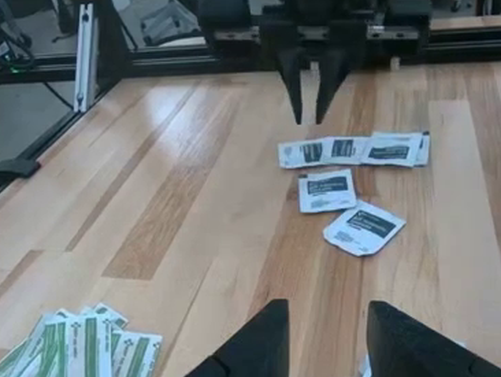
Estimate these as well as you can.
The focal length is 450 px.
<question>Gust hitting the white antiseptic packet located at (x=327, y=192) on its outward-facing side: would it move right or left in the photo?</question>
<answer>Left</answer>
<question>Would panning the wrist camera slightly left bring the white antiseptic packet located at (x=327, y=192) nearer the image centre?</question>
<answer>No</answer>
